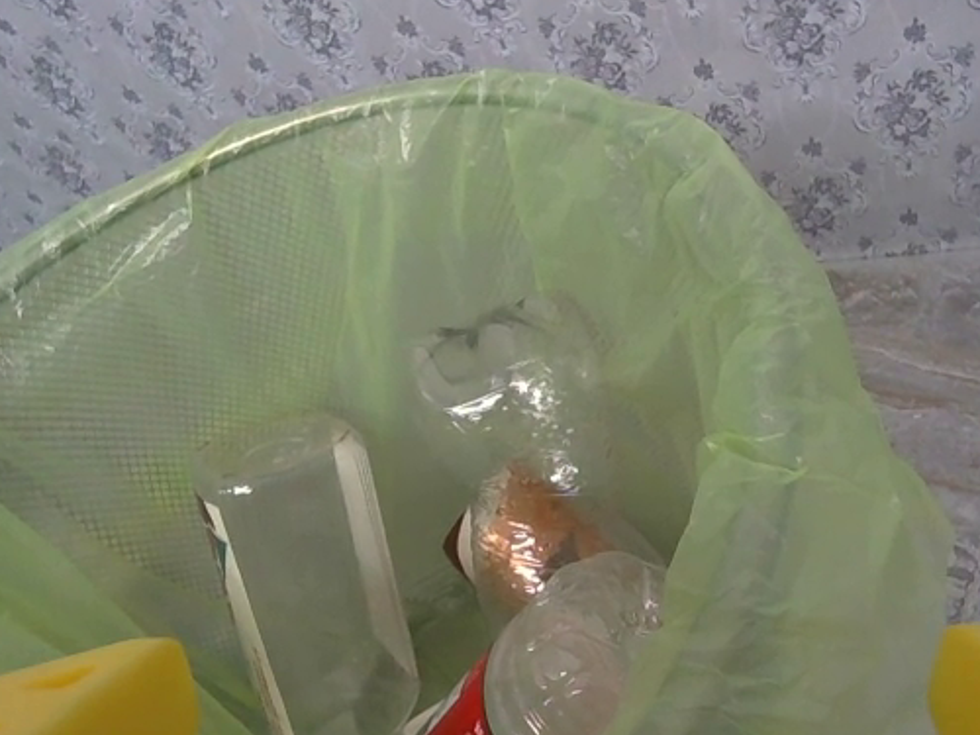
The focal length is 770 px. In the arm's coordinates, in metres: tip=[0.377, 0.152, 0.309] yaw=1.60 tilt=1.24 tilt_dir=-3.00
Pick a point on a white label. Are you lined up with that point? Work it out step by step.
White label: pixel (240, 602)
Spot straight below the gripper: (592, 709)
Error right in the picture ≈ -0.166 m
Error up in the picture ≈ 0.102 m
Picture right, in the arm's axes = (cos(yaw), sin(yaw)) = (cos(1.60), sin(1.60)) = (-0.029, 1.000)
Picture up, in the arm's axes = (-sin(yaw), cos(yaw)) = (-1.000, -0.029)
Move = error right × picture right + error up × picture up = -0.166 × (-0.029, 1.000) + 0.102 × (-1.000, -0.029) = (-0.097, -0.169) m
Target = tip + move = (0.377, 0.152) + (-0.097, -0.169) = (0.280, -0.017) m
Length of the move = √((-0.097)² + (-0.169)²) = 0.195 m
Lined up (within 0.02 m)? 0.195 ≥ 0.02, so no
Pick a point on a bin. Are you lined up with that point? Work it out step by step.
Bin: pixel (257, 281)
Spot straight below the gripper: (592, 709)
Error right in the picture ≈ -0.130 m
Error up in the picture ≈ 0.185 m
Picture right, in the arm's axes = (cos(yaw), sin(yaw)) = (cos(1.60), sin(1.60)) = (-0.029, 1.000)
Picture up, in the arm's axes = (-sin(yaw), cos(yaw)) = (-1.000, -0.029)
Move = error right × picture right + error up × picture up = -0.130 × (-0.029, 1.000) + 0.185 × (-1.000, -0.029) = (-0.181, -0.135) m
Target = tip + move = (0.377, 0.152) + (-0.181, -0.135) = (0.196, 0.017) m
Length of the move = √((-0.181)² + (-0.135)²) = 0.226 m
Lined up (within 0.02 m)? 0.226 ≥ 0.02, so no
